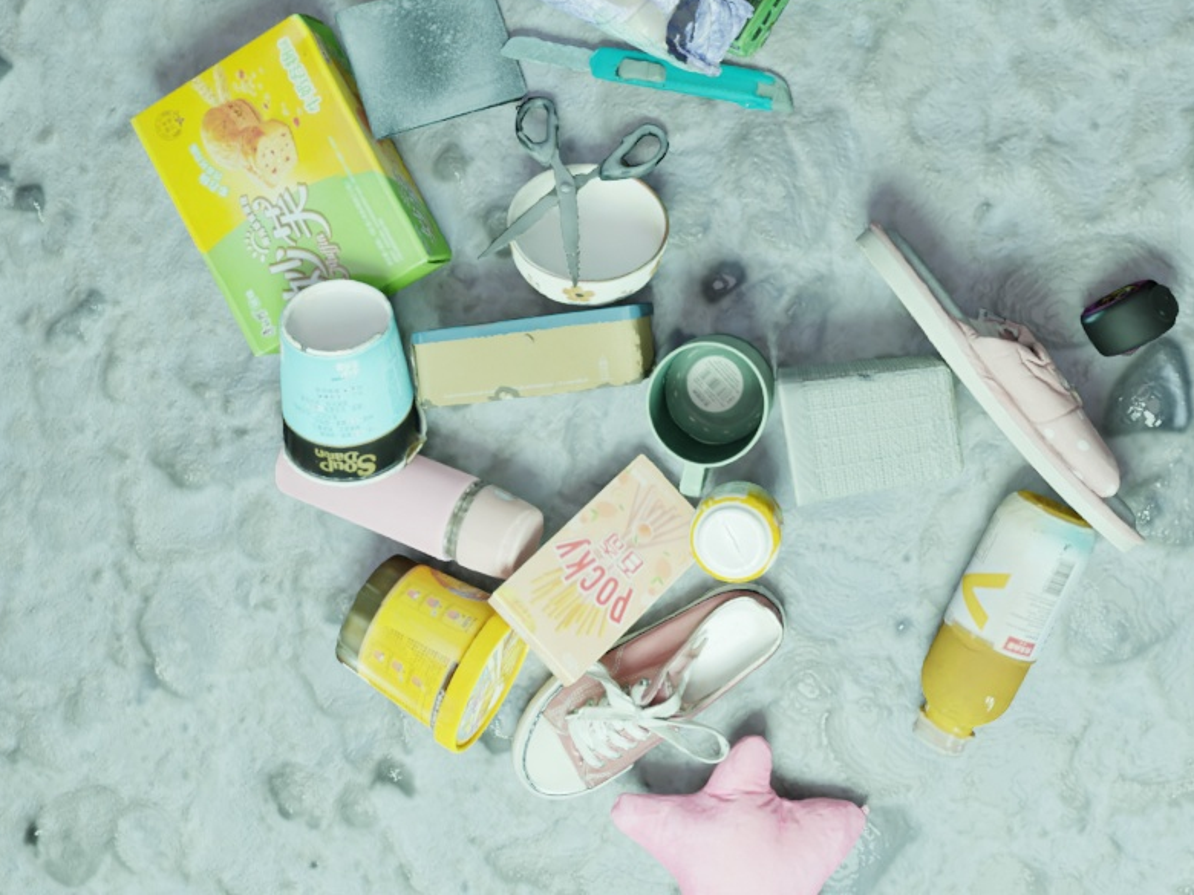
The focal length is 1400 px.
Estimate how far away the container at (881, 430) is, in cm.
96.8
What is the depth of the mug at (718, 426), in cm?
98.0
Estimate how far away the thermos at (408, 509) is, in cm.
105.2
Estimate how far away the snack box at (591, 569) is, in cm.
100.5
